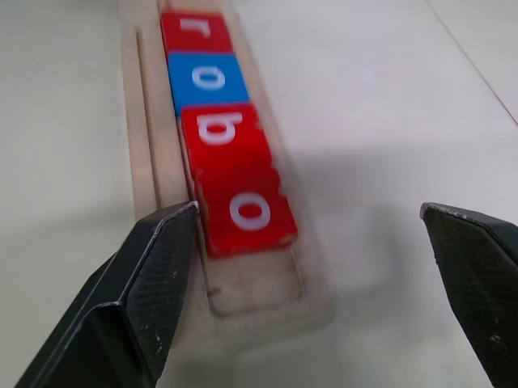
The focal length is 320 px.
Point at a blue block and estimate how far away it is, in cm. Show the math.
Position in the image: (207, 69)
Edges: (170, 85), (239, 70)
Size in the image = sqrt((239 - 170)^2 + (85 - 70)^2) = 71 px
Physical size: about 3.1 cm
Depth = focal length * physical size / size in the image = 320 * 3.1 / 71 = 14.0 cm
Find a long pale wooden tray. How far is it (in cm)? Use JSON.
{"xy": [247, 298], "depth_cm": 10.0}
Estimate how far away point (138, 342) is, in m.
0.062
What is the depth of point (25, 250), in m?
0.097
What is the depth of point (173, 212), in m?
0.085
